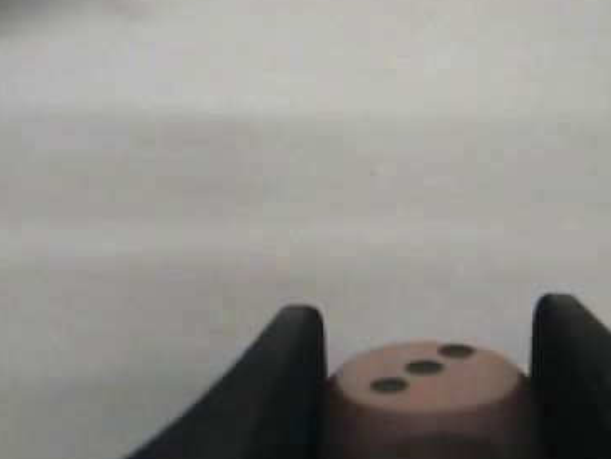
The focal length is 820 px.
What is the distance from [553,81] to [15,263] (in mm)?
145

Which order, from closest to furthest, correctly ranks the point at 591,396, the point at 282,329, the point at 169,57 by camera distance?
1. the point at 591,396
2. the point at 282,329
3. the point at 169,57

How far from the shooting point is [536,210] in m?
0.222

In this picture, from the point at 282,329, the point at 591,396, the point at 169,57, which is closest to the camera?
the point at 591,396

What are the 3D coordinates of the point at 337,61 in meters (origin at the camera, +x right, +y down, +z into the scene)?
(0.008, -0.044, 0.212)

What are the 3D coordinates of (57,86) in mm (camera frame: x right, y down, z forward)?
(-59, -35, 206)

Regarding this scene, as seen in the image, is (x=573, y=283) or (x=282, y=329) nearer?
(x=282, y=329)

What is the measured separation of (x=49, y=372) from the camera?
0.215 metres

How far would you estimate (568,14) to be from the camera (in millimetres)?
216

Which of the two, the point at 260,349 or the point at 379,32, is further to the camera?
the point at 379,32

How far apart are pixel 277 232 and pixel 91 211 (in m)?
0.045

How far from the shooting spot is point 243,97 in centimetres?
21.1

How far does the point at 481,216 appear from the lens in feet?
0.725

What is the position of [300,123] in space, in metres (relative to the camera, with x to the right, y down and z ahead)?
(-0.001, -0.027, 0.213)

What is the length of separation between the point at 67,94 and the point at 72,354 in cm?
6.4

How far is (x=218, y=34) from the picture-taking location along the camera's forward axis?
0.208 metres

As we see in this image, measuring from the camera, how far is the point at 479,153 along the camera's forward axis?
8.61 inches

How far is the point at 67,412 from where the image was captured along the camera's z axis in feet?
0.709

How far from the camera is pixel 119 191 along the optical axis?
0.691ft

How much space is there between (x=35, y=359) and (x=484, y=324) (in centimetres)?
11.5

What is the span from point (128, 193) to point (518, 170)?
0.102m

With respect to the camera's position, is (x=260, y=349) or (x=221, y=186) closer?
(x=260, y=349)
